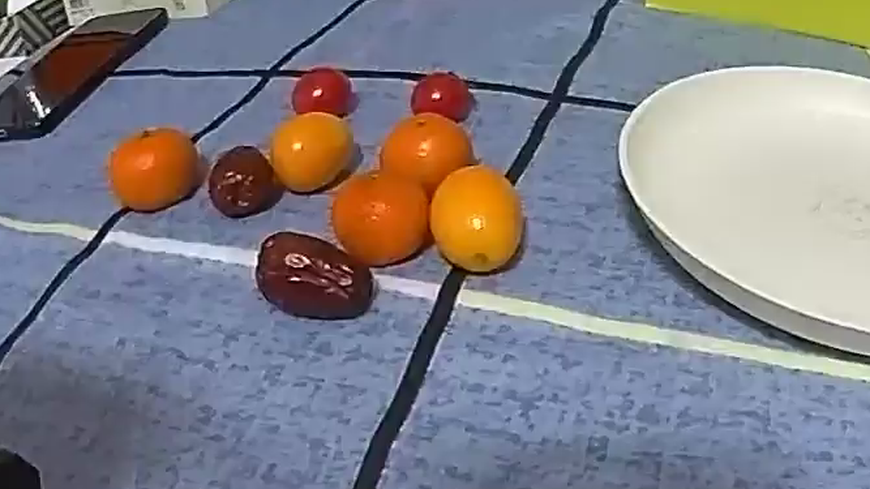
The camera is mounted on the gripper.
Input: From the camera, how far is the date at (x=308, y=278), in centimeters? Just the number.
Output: 25.2
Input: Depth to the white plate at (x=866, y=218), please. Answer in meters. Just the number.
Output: 0.297
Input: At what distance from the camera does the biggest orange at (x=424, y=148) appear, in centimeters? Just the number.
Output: 29.8
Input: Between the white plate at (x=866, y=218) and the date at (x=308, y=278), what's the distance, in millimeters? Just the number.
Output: 211
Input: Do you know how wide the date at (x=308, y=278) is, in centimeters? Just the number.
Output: 2.6
